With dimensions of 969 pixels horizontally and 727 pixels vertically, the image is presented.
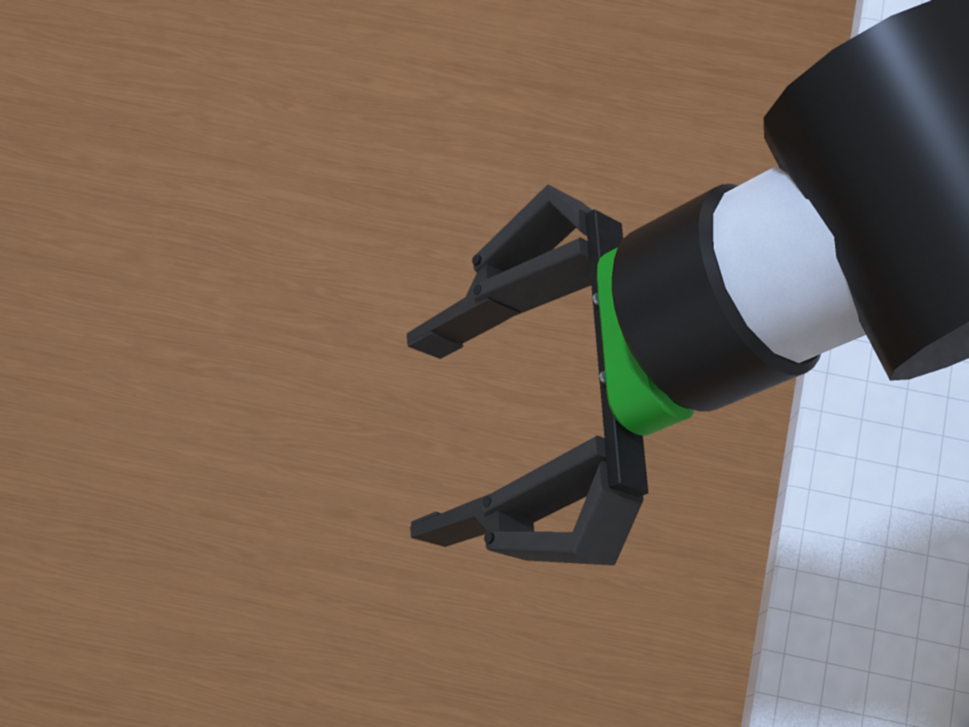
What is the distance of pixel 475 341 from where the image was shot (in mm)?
1559

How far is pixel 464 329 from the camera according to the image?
62.4 centimetres

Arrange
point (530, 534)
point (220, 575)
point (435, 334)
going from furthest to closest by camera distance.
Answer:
point (220, 575) > point (435, 334) > point (530, 534)

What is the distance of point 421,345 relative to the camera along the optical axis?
0.63 meters

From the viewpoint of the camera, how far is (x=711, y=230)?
48.4 centimetres

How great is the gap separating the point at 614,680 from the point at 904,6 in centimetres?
83.4

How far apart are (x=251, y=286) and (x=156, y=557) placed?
1.041ft

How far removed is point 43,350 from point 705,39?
0.84m

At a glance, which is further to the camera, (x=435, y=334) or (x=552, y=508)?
(x=435, y=334)

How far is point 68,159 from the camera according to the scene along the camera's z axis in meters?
1.62

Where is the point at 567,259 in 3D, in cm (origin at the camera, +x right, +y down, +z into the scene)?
(3.3, -4.2, 56.7)

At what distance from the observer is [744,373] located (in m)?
0.49

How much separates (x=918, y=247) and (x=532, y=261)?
0.19m

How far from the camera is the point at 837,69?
434mm

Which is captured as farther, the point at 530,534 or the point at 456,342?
the point at 456,342

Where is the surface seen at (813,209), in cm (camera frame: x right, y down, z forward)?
(10.7, -5.0, 45.5)

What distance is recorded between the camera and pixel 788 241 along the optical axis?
0.46 m

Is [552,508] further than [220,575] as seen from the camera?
No

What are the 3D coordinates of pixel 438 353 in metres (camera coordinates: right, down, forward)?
(-0.021, -0.005, 0.640)

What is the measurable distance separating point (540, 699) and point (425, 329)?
904 millimetres

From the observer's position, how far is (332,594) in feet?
4.86

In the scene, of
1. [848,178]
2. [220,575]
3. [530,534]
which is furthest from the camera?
[220,575]

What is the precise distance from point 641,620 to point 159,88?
82.4cm
